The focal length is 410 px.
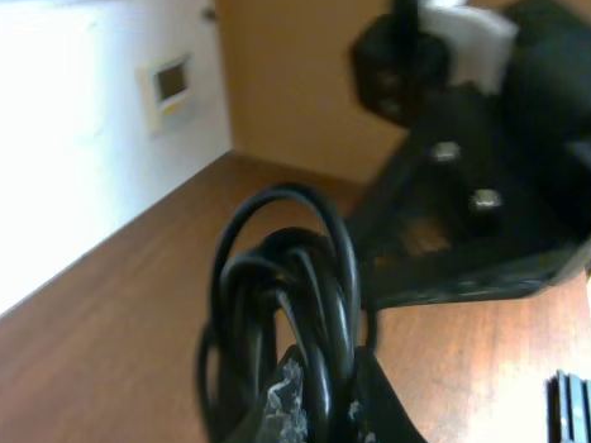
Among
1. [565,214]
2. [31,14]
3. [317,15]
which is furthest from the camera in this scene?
[317,15]

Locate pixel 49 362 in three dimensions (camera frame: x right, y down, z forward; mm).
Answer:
(-317, 183, 564)

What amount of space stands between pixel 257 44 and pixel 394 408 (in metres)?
0.90

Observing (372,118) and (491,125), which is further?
(372,118)

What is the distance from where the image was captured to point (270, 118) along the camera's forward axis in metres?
0.95

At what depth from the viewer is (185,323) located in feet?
2.00

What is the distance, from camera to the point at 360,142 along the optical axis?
2.840 ft

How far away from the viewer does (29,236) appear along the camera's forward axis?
64.0 centimetres

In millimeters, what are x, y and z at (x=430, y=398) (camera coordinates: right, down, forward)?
(170, 222, 500)

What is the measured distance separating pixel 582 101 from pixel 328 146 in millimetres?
826

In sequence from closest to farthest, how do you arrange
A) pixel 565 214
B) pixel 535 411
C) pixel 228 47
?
pixel 565 214, pixel 535 411, pixel 228 47

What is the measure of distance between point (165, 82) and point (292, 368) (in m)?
0.80

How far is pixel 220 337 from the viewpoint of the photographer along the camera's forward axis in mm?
122

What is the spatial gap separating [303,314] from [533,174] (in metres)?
0.08

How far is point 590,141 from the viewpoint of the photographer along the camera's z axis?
0.310 feet

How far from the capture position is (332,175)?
94.1cm

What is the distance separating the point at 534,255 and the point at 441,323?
0.53m

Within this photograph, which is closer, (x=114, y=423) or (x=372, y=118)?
(x=114, y=423)

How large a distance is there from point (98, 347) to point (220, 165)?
0.51 m

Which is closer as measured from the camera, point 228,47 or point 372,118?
point 372,118

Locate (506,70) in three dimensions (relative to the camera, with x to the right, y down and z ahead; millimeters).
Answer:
(62, -45, 115)

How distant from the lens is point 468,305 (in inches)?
24.43

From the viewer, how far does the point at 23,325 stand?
0.61 m
